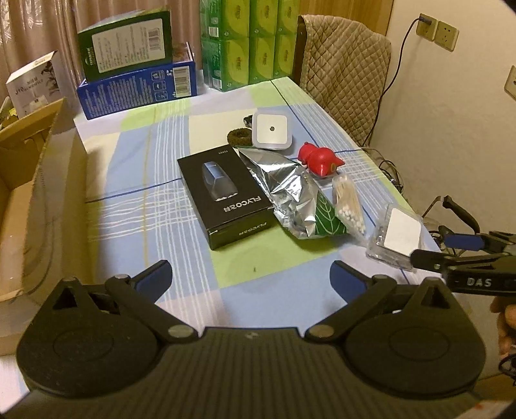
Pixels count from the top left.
Does a 3 centimeters opening suffice to grasp the cardboard box near (233, 208) across its width?
=> No.
Can you tell how far the cardboard box near (233, 208) is from the camera (centimeters)? Leave out the unit.
=> 26.0
Between the silver foil bag and the red toy, which is nearer the lens?
=> silver foil bag
